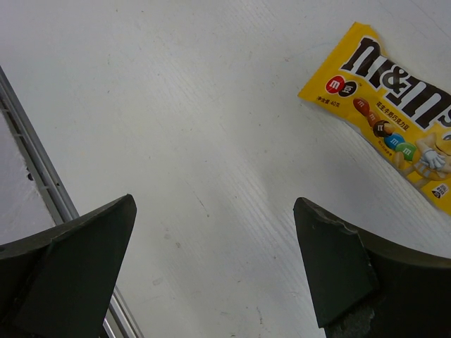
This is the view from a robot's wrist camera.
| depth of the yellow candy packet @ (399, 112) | 17.8 cm. |
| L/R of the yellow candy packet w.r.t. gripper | Right. |
